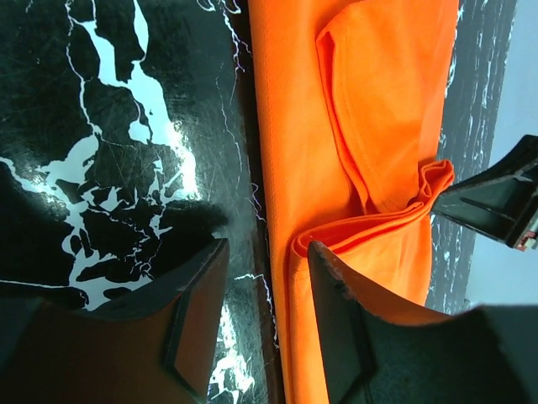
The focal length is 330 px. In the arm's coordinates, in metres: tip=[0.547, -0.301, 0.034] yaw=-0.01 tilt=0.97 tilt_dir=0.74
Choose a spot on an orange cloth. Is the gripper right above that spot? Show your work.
Orange cloth: at (351, 73)
Going straight down, the gripper lands at: (241, 238)
Error right in the image ≈ 0.065 m
Error up in the image ≈ 0.080 m
Image right, in the arm's axes = (cos(yaw), sin(yaw)) = (cos(-0.01), sin(-0.01)) = (1.000, -0.010)
Image up, in the arm's axes = (-sin(yaw), cos(yaw)) = (0.010, 1.000)
Move = error right * image right + error up * image up = 0.065 * (1.000, -0.010) + 0.080 * (0.010, 1.000) = (0.066, 0.079) m
Target = tip + move = (0.547, -0.301) + (0.066, 0.079) = (0.613, -0.222) m
Distance to move = sqrt(0.066^2 + 0.079^2) = 0.103 m
Lined up (within 0.02 m)? 0.103 >= 0.02, so no
